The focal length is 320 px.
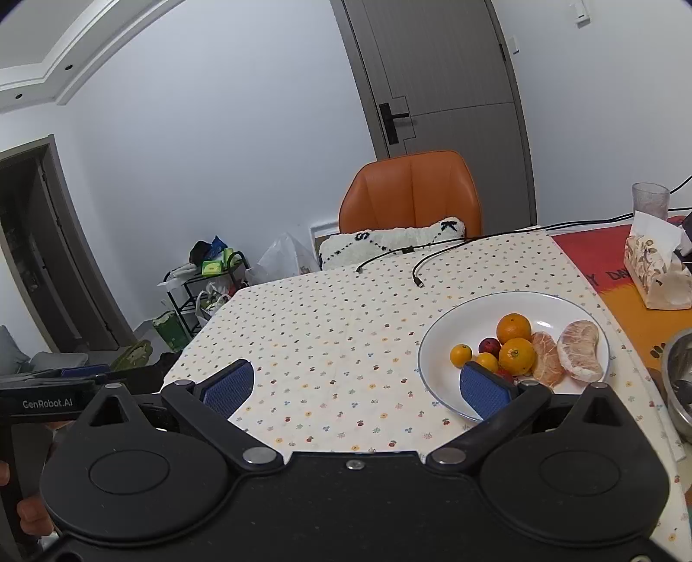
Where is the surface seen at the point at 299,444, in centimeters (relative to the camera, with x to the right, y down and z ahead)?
(-6.0, 16.8, 30.9)

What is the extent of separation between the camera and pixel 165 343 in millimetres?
2233

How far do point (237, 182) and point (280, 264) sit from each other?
2.027ft

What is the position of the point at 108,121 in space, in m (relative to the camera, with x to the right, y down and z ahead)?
(-1.874, -1.242, 1.658)

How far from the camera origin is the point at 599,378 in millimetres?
220

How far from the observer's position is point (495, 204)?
1.740 meters

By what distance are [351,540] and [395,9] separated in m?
1.981

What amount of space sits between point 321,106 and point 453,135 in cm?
74.4

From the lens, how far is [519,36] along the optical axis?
1.082 meters

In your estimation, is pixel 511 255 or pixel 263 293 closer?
pixel 511 255

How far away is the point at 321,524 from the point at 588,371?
28.8 centimetres

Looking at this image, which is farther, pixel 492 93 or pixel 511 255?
pixel 492 93

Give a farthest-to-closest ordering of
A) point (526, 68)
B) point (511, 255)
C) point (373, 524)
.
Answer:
point (526, 68) → point (511, 255) → point (373, 524)

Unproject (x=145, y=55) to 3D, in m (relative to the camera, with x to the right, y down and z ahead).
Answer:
(-1.448, -1.585, 1.425)

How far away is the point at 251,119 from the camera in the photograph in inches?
65.26

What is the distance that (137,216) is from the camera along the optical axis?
202.3 centimetres

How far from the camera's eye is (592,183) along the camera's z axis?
0.979 meters

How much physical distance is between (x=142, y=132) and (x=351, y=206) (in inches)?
71.74

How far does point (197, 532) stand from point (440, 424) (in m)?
0.291

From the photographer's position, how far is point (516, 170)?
1622mm

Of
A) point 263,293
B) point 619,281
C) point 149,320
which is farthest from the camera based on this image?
point 149,320

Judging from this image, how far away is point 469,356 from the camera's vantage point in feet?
1.087

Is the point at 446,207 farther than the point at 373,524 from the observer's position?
Yes
